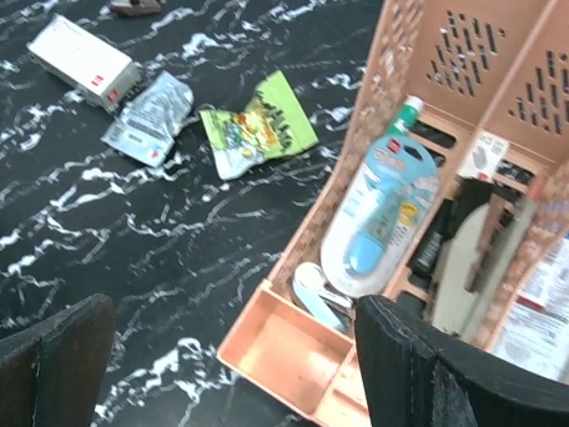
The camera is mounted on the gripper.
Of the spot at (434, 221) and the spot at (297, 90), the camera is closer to the spot at (434, 221).
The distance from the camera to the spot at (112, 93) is 53.2 centimetres.
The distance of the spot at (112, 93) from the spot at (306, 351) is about 34.1 centimetres.
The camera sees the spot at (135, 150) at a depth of 50.4 centimetres.
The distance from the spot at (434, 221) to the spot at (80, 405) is 38.6 centimetres.
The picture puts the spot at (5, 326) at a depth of 45.9 centimetres.
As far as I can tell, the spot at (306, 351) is 43.2 centimetres from the camera.
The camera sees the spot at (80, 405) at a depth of 11.5 centimetres.
